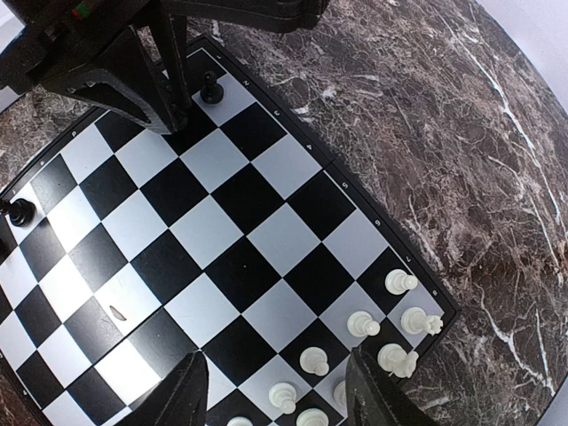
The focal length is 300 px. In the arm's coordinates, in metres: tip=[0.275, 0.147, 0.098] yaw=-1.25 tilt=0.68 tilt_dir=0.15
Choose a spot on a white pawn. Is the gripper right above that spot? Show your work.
White pawn: at (414, 321)
Going straight down, the gripper lands at: (260, 333)
Offset right in the picture ≈ 0.093 m
Offset up in the picture ≈ 0.002 m
Picture right, in the arm's axes = (cos(yaw), sin(yaw)) = (cos(-1.25), sin(-1.25)) = (0.315, -0.949)
Picture up, in the arm's axes = (-sin(yaw), cos(yaw)) = (0.949, 0.315)
Move = offset right * picture right + offset up * picture up = 0.093 * (0.315, -0.949) + 0.002 * (0.949, 0.315) = (0.031, -0.088) m
Goal = tip + move = (0.275, 0.147) + (0.031, -0.088) = (0.306, 0.059) m
Length of the move = sqrt(0.031^2 + (-0.088)^2) = 0.093 m
Lined up (within 0.02 m)? 0.093 >= 0.02, so no
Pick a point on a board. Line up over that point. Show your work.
Board: at (222, 239)
Going straight down, the gripper lands at: (260, 333)
Offset right in the picture ≈ -0.022 m
Offset up in the picture ≈ 0.055 m
Picture right, in the arm's axes = (cos(yaw), sin(yaw)) = (cos(-1.25), sin(-1.25)) = (0.315, -0.949)
Picture up, in the arm's axes = (-sin(yaw), cos(yaw)) = (0.949, 0.315)
Move = offset right * picture right + offset up * picture up = -0.022 * (0.315, -0.949) + 0.055 * (0.949, 0.315) = (0.045, 0.038) m
Goal = tip + move = (0.275, 0.147) + (0.045, 0.038) = (0.320, 0.185) m
Length of the move = sqrt(0.045^2 + 0.038^2) = 0.059 m
Lined up already (within 0.02 m)? 0.059 >= 0.02, so no
